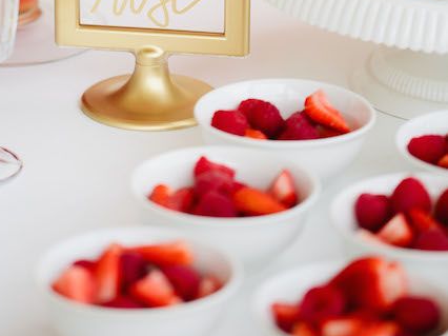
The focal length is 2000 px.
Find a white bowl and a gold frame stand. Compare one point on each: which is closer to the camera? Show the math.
White bowl: at (133, 323), depth ~ 95.6 cm
Gold frame stand: at (145, 96), depth ~ 127.3 cm
Depths: 95.6 < 127.3
Closer to the camera: white bowl
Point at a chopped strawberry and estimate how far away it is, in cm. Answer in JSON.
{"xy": [372, 283], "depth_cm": 96.6}
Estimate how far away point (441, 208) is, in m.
1.067
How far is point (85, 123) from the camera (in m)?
1.266
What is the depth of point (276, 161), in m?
1.102
